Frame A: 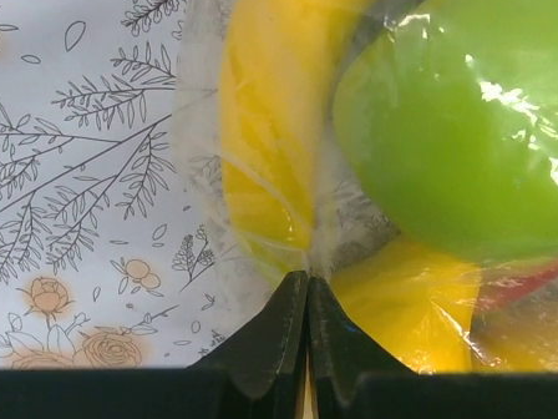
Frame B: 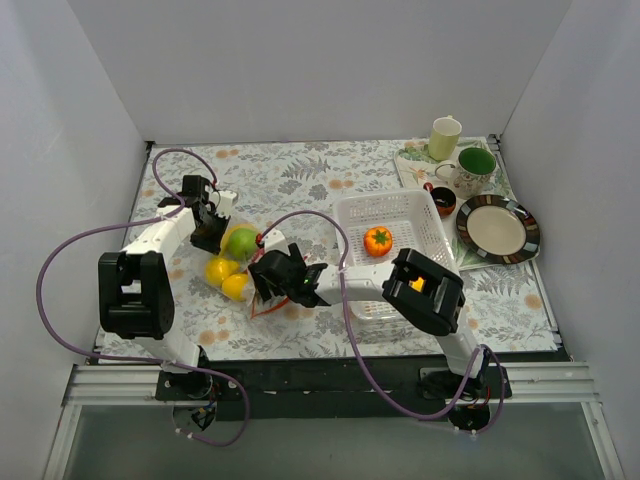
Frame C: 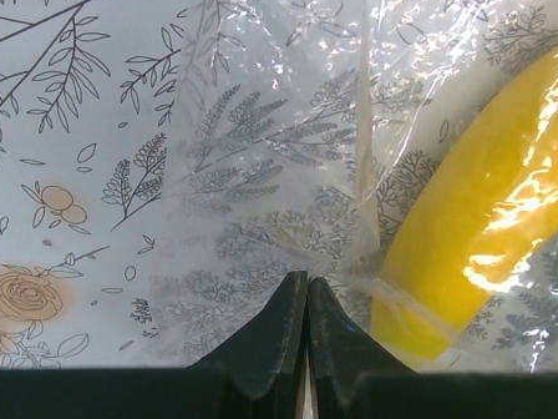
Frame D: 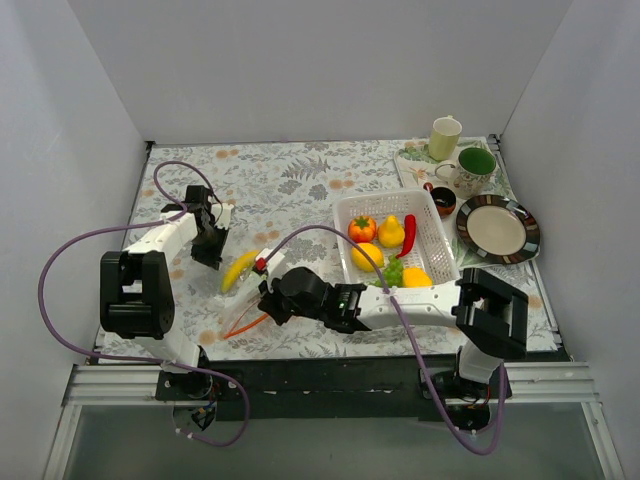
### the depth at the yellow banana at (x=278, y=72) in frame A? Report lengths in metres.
0.141m

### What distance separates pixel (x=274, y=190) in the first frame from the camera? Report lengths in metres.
0.149m

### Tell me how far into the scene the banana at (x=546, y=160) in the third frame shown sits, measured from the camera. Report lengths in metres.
0.115m

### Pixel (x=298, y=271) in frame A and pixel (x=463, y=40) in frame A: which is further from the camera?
pixel (x=298, y=271) in frame A

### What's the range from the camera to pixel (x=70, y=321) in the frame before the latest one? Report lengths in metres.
0.201m

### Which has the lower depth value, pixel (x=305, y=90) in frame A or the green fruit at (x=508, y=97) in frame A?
the green fruit at (x=508, y=97) in frame A

